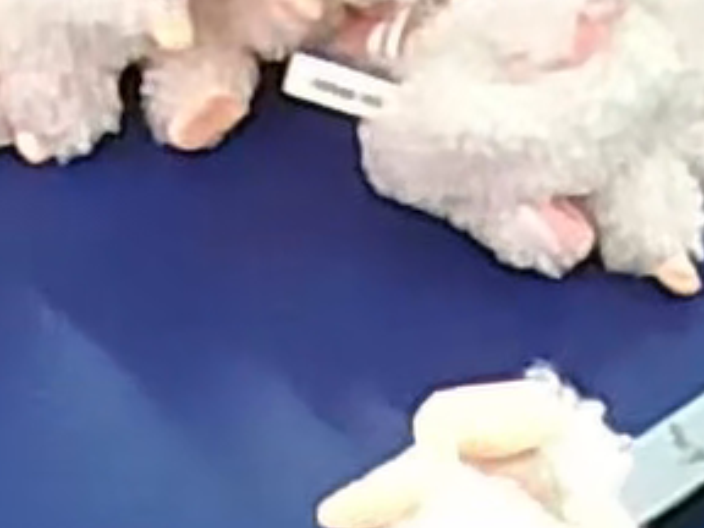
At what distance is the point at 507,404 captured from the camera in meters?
0.287

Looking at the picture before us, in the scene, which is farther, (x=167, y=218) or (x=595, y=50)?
(x=167, y=218)

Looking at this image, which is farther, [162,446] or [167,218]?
[167,218]

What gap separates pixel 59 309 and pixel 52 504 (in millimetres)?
60

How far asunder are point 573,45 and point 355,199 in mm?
79

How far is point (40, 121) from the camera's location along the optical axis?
48.1 cm

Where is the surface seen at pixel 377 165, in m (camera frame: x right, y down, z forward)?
(0.007, -0.027, 0.476)

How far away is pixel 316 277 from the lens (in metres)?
0.479

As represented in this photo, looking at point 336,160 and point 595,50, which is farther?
point 336,160

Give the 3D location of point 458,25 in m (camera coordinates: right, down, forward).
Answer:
(0.028, -0.064, 0.475)

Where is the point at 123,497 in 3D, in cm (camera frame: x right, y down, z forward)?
(-5.5, 5.7, 43.2)

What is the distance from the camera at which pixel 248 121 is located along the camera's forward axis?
0.497m

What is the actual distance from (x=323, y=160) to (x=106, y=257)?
0.066 meters

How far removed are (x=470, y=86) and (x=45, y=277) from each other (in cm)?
12.5

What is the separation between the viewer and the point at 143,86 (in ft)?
1.612

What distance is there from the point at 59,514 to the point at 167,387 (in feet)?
0.154

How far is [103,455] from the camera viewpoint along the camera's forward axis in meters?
0.439

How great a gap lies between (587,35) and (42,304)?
158mm

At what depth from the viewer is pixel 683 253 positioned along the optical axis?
47.4cm

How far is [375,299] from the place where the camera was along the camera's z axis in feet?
1.564

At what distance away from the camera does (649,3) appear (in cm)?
46.3
